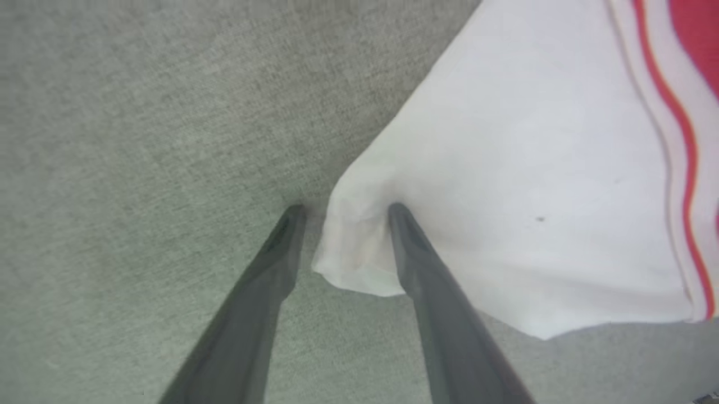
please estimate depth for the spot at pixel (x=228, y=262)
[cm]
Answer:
Roughly 10.1 cm.
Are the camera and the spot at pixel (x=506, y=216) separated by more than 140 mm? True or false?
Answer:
False.
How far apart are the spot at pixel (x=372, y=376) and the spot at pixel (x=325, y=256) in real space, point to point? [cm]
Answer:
Roughly 6.9 cm.
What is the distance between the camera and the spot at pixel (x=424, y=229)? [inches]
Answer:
Roughly 4.1 in.
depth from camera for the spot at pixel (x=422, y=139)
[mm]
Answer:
Roughly 93 mm.
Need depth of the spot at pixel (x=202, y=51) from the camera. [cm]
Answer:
Roughly 8.0 cm.
